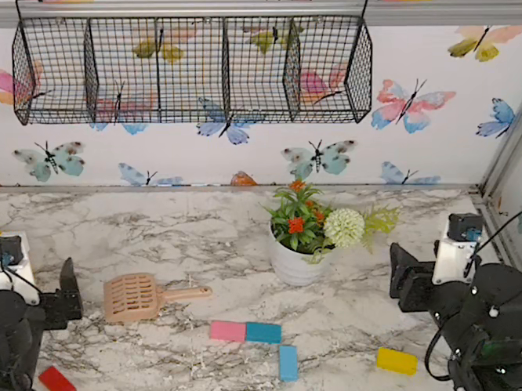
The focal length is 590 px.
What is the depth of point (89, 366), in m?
0.98
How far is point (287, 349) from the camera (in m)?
1.00
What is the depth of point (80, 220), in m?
1.18
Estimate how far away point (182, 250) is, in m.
1.14
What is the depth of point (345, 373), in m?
0.98
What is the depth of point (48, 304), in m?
0.74
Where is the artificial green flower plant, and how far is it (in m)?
(301, 226), 0.967 m
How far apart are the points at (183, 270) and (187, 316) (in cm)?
10.2
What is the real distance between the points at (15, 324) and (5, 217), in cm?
61.2
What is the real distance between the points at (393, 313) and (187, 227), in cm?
41.5
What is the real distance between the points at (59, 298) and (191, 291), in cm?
37.9
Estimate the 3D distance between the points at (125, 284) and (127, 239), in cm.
12.1
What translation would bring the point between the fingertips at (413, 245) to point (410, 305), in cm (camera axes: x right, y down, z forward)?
-3.0, 7.9, -6.6
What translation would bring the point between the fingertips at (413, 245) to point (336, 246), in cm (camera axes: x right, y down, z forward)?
-7.3, 0.1, 13.4
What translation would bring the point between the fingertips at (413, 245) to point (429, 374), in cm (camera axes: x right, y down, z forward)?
-1.4, 16.3, -8.5
